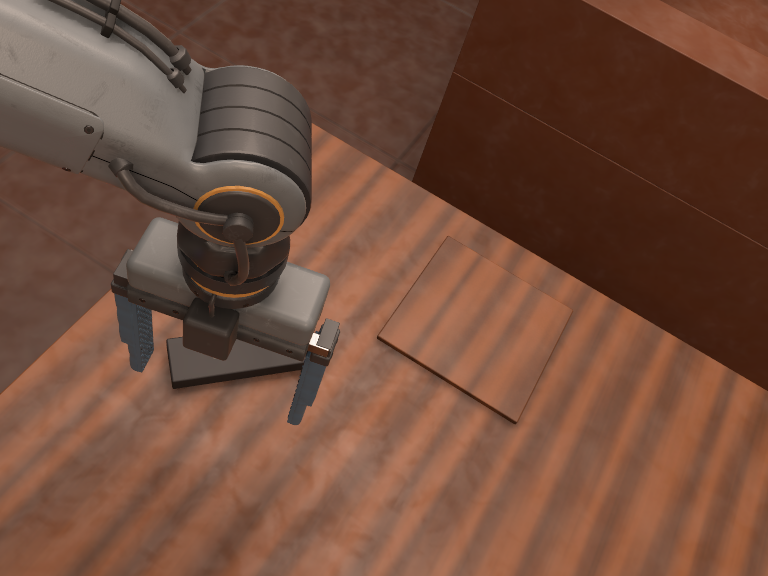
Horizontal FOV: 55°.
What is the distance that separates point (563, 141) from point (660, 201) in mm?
188

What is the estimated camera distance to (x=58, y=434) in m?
0.692

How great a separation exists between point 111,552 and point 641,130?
37.17 inches

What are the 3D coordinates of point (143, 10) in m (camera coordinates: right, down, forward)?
(-0.564, -0.651, 1.724)

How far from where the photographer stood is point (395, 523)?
28.16 inches

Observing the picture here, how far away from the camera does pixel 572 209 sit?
1323mm

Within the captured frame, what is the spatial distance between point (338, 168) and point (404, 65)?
96.1cm

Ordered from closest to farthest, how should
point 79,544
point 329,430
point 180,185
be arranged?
point 180,185
point 79,544
point 329,430

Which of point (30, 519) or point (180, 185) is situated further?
point (30, 519)

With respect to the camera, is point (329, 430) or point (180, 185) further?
point (329, 430)

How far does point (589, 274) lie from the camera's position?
1411 mm

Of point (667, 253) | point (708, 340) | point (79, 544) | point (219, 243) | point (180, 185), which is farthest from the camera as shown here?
point (708, 340)

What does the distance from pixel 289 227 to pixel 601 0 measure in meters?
0.853

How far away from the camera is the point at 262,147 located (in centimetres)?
36.2

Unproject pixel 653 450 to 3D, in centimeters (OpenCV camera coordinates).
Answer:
(30.2, 18.2, 82.3)

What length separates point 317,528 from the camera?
2.285 ft

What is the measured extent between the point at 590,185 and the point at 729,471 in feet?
1.914

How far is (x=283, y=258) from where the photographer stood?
1.474ft

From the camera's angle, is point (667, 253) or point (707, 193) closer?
point (707, 193)

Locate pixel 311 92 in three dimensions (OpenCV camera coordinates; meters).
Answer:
(-0.167, -0.451, 1.697)

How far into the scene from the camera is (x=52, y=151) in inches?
13.29

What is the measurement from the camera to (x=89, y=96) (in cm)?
32.5

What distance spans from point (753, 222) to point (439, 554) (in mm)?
783
